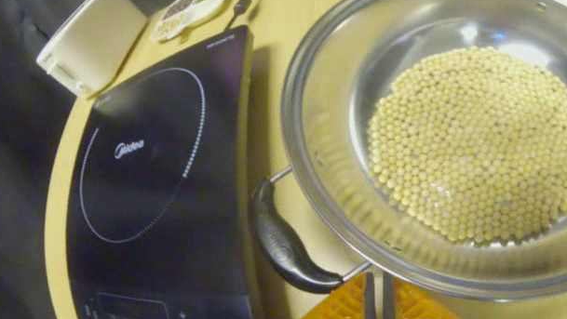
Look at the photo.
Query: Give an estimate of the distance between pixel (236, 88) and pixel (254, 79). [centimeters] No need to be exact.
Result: 9
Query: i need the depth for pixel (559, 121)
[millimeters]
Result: 154
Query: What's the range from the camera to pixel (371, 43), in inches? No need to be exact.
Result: 9
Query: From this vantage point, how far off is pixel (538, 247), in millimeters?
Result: 128
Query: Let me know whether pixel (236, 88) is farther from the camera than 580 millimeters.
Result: nope
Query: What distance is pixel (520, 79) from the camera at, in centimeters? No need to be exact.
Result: 18
